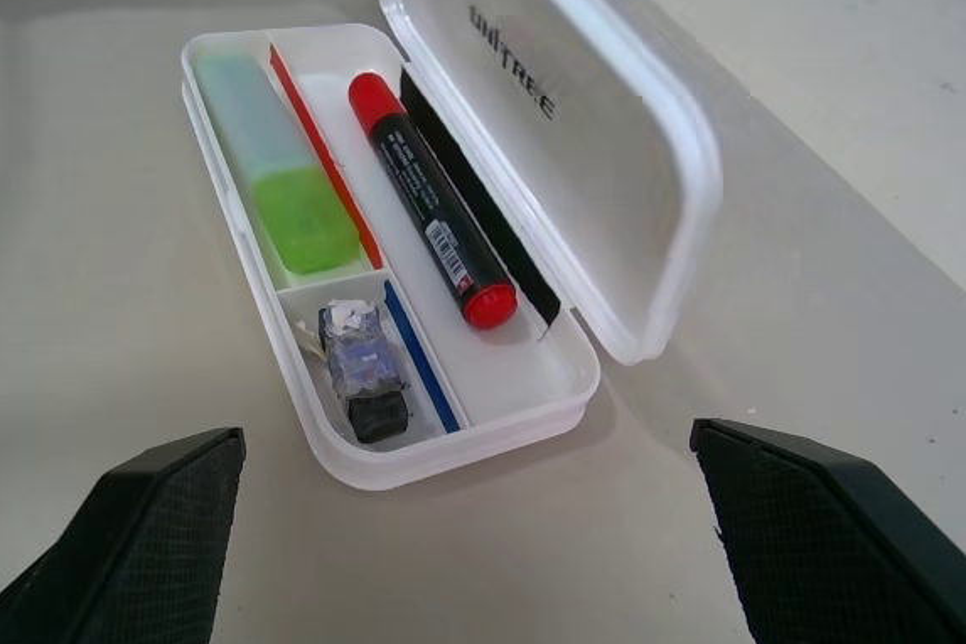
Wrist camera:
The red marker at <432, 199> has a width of 18 mm.
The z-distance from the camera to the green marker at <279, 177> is 221 mm.
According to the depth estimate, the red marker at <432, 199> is 225 mm from the camera.
